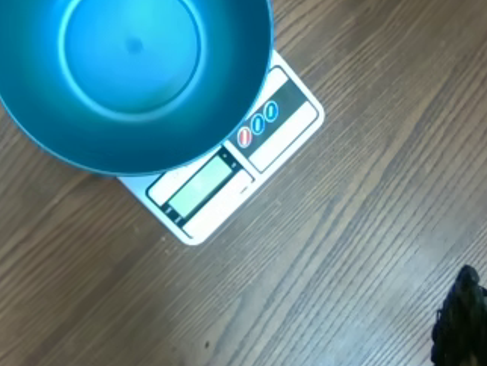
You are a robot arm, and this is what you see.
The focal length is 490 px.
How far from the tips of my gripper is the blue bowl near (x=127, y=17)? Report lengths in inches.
11.0

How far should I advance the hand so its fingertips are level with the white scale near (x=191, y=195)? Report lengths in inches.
9.6

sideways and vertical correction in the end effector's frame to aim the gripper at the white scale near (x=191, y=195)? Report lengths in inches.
0.7 to the left / 5.5 down

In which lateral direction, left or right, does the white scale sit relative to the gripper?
left

